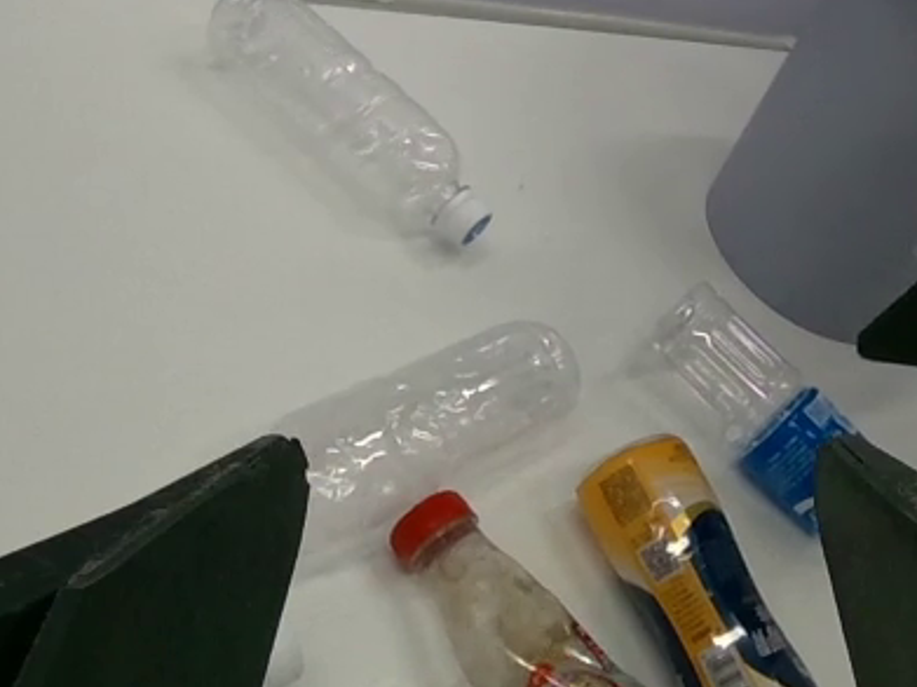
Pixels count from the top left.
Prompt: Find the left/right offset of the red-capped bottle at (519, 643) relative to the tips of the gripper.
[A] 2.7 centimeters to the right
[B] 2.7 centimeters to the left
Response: B

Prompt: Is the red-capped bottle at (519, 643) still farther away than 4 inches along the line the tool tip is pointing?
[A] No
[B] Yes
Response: A

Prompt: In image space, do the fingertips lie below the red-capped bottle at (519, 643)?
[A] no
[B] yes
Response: A

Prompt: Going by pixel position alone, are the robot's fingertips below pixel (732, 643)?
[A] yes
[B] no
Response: B

